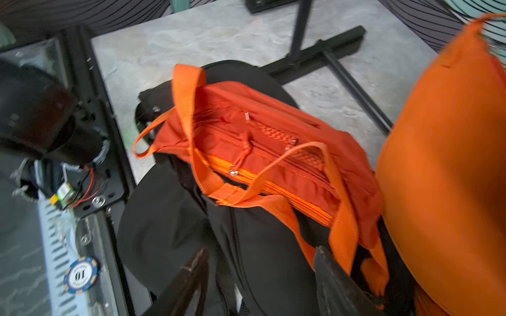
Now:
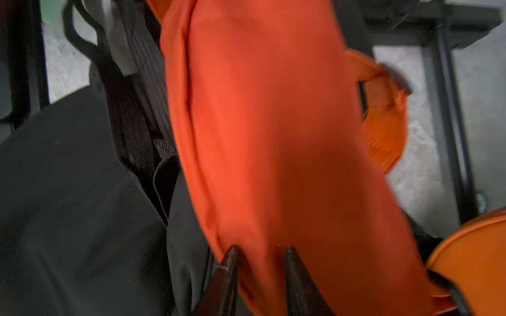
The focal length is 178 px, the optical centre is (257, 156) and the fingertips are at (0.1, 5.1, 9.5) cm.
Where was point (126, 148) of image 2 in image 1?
[182, 180]
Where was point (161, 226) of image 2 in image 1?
[205, 219]
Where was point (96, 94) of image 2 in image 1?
[159, 166]
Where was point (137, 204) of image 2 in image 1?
[190, 210]
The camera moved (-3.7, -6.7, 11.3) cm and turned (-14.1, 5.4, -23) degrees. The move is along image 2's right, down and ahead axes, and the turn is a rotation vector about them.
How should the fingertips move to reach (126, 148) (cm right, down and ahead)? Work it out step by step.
Same point in image 1: (182, 180)
Lens distortion: small
Without the rotation = (182, 180) rotated by (14.1, -5.4, 23) degrees = (165, 100)
Disparity in y = 100 - 148 = -48 px
Pixels from centre = 100 - 156 = -56 px
Depth = (focal length × move down - pixels from centre × move ahead) / disparity = (178 × (-6.7) - (-56) × 11.3) / (-48) = (-1192.6 - (-632.8)) / (-48) = -559.8 / (-48) = 11.7 cm
Right of the camera = (x - centre x) × depth / focal length = (126 - 257) × 11.7 / 178 = -8.6 cm
Down from the camera = (y - centre y) × depth / focal length = (148 - 156) × 11.7 / 178 = -0.5 cm
From the fingertips = (right, down, depth) - fingertips = (-8.6, -0.5, 11.7) - (0.1, 5.1, 9.5) = (-8.7, -5.6, 2.2) cm
Between the fingers? no
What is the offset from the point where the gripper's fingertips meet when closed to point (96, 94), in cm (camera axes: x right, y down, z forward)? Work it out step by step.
Same point in image 1: (159, 166)
Lens distortion: small
Without the rotation = (159, 166) rotated by (14.1, -5.4, 23) degrees = (145, 75)
Disparity in x = 145 - 96 = 49 px
Pixels from centre = 145 - 257 = -112 px
Depth = (focal length × move right - pixels from centre × move ahead) / disparity = (178 × (-3.7) - (-112) × 11.3) / 49 = (-658.6 - (-1265.6)) / 49 = 607 / 49 = 12.4 cm
Right of the camera ≈ -11.3 cm
Down from the camera ≈ -4.0 cm
From the fingertips = (right, down, depth) - fingertips = (-11.3, -4.0, 12.4) - (0.1, 5.1, 9.5) = (-11.4, -9.1, 2.9) cm
Between the fingers? no
